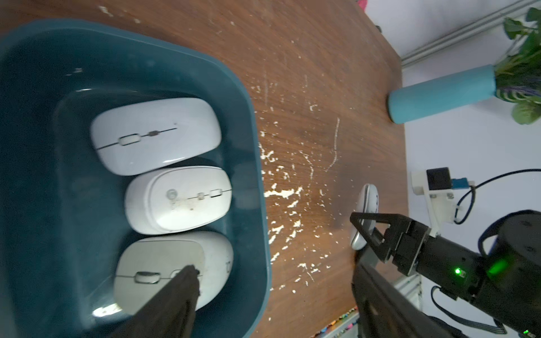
Measured across, the rounded white mouse at (x=175, y=200) comes to 55mm.
The camera is separated from the rounded white mouse at (x=175, y=200) by 169mm.
